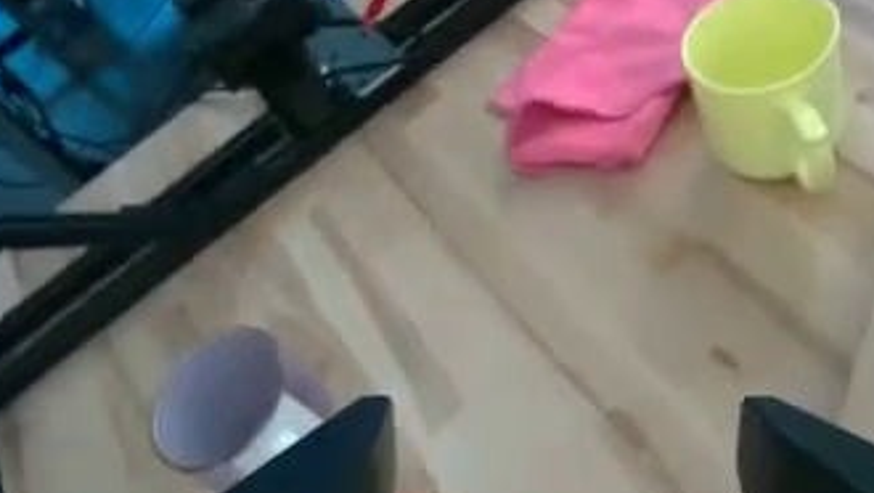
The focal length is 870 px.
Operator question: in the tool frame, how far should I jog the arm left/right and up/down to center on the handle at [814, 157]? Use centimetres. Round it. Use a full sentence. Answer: You'd move 16 cm right and 5 cm down.
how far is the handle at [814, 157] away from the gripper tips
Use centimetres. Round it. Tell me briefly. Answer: Distance from the fingertips to the handle at [814, 157]: 42 cm.
